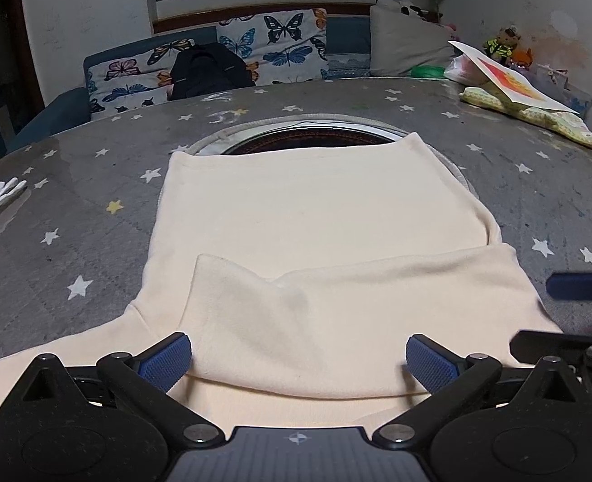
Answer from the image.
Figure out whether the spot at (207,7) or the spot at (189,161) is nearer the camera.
spot at (189,161)
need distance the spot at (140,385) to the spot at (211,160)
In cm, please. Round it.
29
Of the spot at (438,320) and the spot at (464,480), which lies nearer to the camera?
spot at (464,480)
